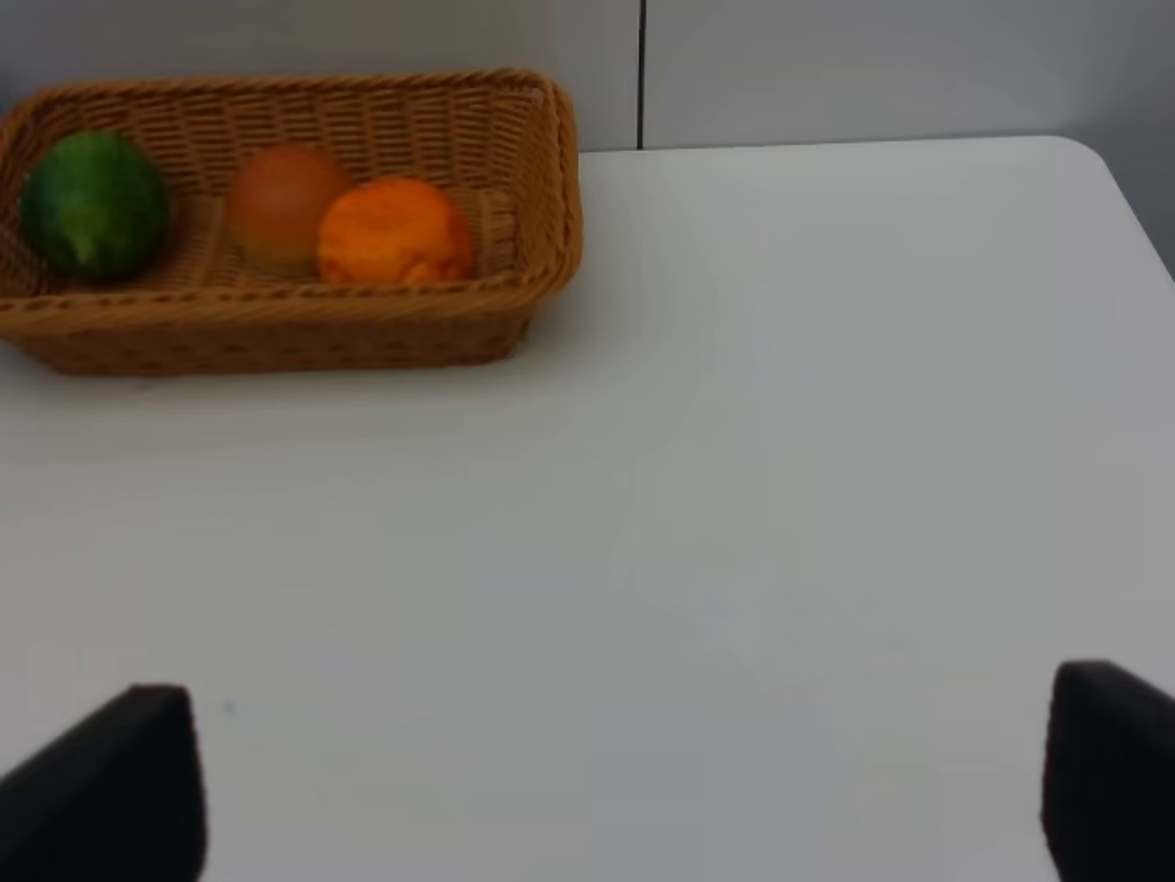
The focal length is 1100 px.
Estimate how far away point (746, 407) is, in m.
0.524
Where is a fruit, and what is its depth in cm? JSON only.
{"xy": [96, 212], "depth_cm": 53.5}
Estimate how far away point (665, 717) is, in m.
0.413
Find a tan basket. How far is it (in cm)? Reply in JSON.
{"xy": [487, 136], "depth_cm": 62.0}
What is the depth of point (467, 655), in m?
0.434
